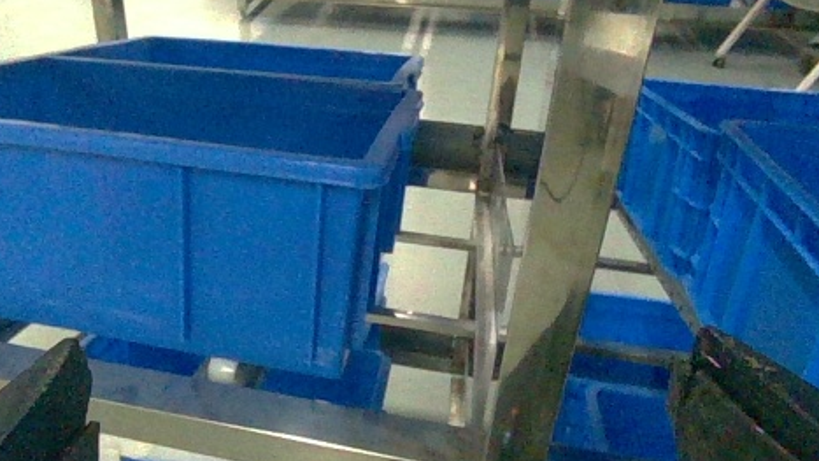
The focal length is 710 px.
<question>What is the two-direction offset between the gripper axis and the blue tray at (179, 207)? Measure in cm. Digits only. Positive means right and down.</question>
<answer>(-10.8, 18.7)</answer>
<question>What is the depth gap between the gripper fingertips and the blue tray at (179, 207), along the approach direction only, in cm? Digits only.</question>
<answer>35.6</answer>
